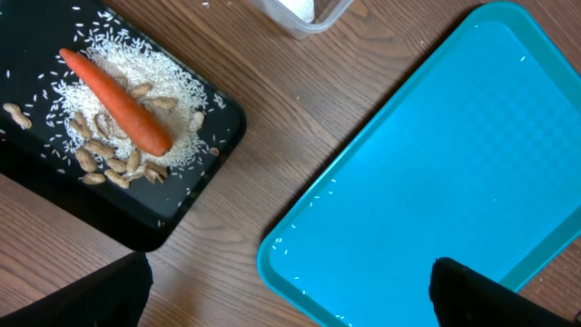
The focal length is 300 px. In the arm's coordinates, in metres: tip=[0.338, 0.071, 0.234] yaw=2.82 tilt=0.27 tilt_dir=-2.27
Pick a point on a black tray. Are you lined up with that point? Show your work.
Black tray: at (136, 213)
Where the gripper would land: (269, 151)
Gap right in the picture ≈ -0.148 m
Gap up in the picture ≈ -0.068 m
Picture right, in the arm's axes = (cos(yaw), sin(yaw)) = (cos(2.82), sin(2.82)) = (-0.949, 0.316)
Picture up, in the arm's axes = (-sin(yaw), cos(yaw)) = (-0.316, -0.949)
Move = gap right * picture right + gap up * picture up = -0.148 * (-0.949, 0.316) + (-0.068) * (-0.316, -0.949) = (0.162, 0.018) m
Goal = tip + move = (0.338, 0.071) + (0.162, 0.018) = (0.500, 0.089) m
Distance to move = sqrt(0.162^2 + 0.018^2) = 0.163 m
Lined up (within 0.02 m)? 0.163 >= 0.02, so no
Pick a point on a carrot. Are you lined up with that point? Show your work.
Carrot: at (143, 130)
Where the gripper would land: (269, 151)
Gap right in the picture ≈ -0.119 m
Gap up in the picture ≈ 0.028 m
Picture right, in the arm's axes = (cos(yaw), sin(yaw)) = (cos(2.82), sin(2.82)) = (-0.949, 0.316)
Picture up, in the arm's axes = (-sin(yaw), cos(yaw)) = (-0.316, -0.949)
Move = gap right * picture right + gap up * picture up = -0.119 * (-0.949, 0.316) + 0.028 * (-0.316, -0.949) = (0.104, -0.064) m
Goal = tip + move = (0.338, 0.071) + (0.104, -0.064) = (0.442, 0.007) m
Distance to move = sqrt(0.104^2 + (-0.064)^2) = 0.122 m
Lined up (within 0.02 m)? 0.122 >= 0.02, so no
